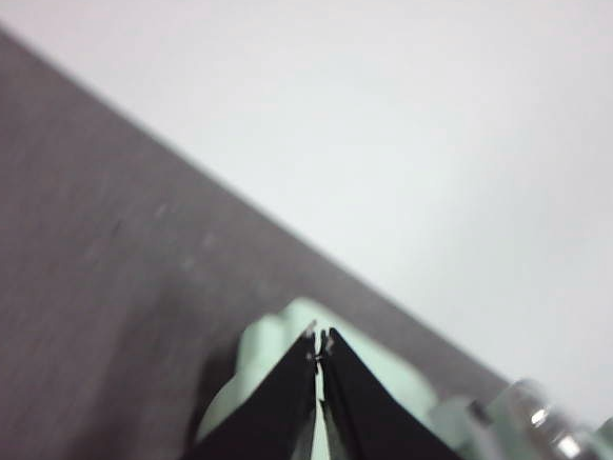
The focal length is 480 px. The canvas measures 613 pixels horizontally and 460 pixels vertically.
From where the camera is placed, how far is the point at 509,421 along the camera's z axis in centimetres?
37.3

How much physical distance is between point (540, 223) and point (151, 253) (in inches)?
25.92

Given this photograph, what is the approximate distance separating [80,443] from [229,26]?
0.538 meters

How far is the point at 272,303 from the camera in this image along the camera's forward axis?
55.2 centimetres

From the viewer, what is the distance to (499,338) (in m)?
0.930

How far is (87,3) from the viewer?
2.029 ft

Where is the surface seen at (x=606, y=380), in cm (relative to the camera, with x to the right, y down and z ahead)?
(63.9, 32.2, 100.8)

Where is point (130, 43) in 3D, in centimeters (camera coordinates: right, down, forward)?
(-23.3, -24.7, 64.3)

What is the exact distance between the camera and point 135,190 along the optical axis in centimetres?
54.2

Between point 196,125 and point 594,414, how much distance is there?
3.409 feet

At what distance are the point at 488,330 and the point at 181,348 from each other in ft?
2.296

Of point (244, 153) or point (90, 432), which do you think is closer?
point (90, 432)

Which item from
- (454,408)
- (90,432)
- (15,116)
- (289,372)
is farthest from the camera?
(15,116)

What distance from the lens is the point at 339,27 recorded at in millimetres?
656

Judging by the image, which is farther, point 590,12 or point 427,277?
point 427,277

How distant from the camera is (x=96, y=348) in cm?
33.5

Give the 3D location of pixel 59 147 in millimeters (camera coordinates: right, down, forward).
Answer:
(-254, -85, 503)

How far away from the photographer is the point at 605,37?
69.0cm

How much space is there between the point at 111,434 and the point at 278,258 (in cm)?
38.6

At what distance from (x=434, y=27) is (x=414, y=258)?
0.370 meters

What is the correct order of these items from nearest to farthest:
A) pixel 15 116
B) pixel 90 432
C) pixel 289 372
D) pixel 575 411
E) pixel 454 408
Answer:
pixel 289 372
pixel 90 432
pixel 454 408
pixel 15 116
pixel 575 411

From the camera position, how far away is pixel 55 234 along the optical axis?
15.60 inches
